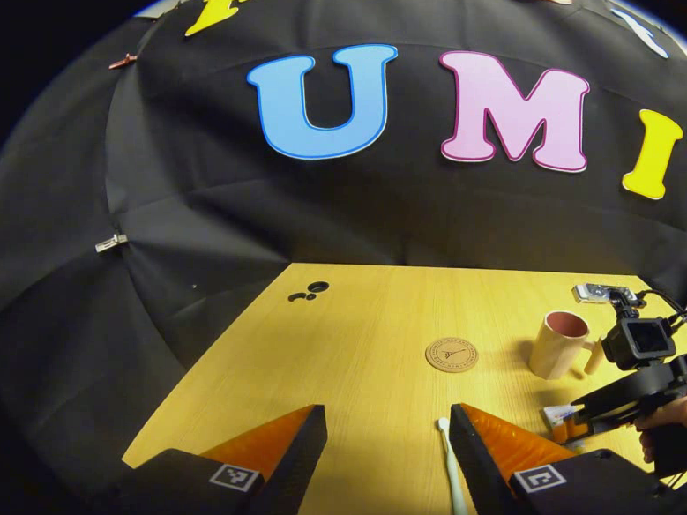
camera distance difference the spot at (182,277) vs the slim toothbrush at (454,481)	52.1 centimetres
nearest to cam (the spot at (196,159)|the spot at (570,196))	the spot at (570,196)
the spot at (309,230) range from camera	74.0 centimetres
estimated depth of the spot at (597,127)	37.6 centimetres
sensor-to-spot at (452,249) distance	67.4 centimetres
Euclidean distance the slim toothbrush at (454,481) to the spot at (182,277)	81.1 centimetres
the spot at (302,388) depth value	39.1 centimetres
